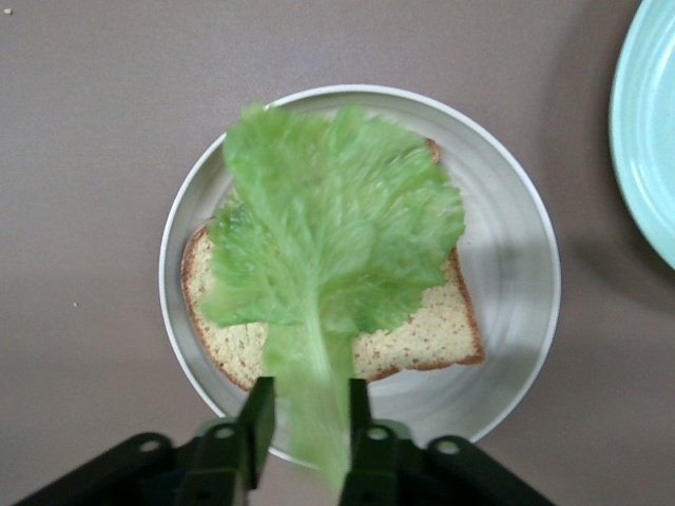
### Check whether the distance from the camera to the mint-green plate near x=649, y=138 exceeds 9 cm.
1. Yes
2. No
1

### the spot at pixel x=648, y=334 or the spot at pixel x=57, y=454 nearer to camera
1. the spot at pixel x=57, y=454
2. the spot at pixel x=648, y=334
2

### Which is at less depth: the green lettuce leaf near x=328, y=242 or the beige plate near x=506, y=274?
1. the beige plate
2. the green lettuce leaf
2

### Nearer to camera: the spot at pixel x=80, y=142, or the spot at pixel x=78, y=462?
1. the spot at pixel x=80, y=142
2. the spot at pixel x=78, y=462
1

### Please tell me the depth of the spot at pixel x=455, y=217 as seen from the camera.
1. 34.4 cm
2. 18.4 cm
2

### how far the green lettuce leaf near x=328, y=242 from the beige plate near x=506, y=274
1. 9.7 cm
2. 14.2 cm
1

### Of the spot at pixel x=604, y=177 and the spot at pixel x=151, y=257, which one is farther from the camera?
1. the spot at pixel x=151, y=257
2. the spot at pixel x=604, y=177
1

